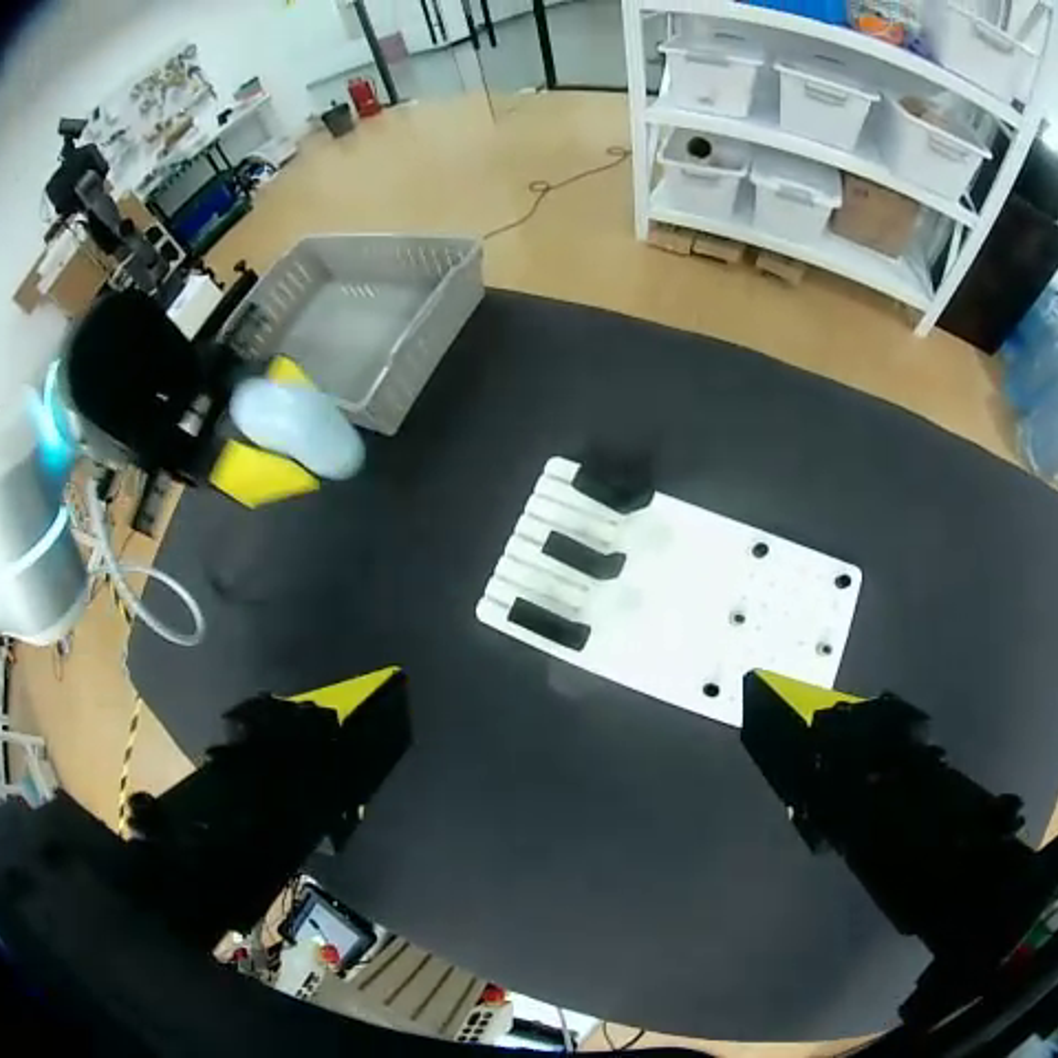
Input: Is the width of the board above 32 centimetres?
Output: No.
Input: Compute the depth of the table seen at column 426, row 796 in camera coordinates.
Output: 32.2 centimetres.
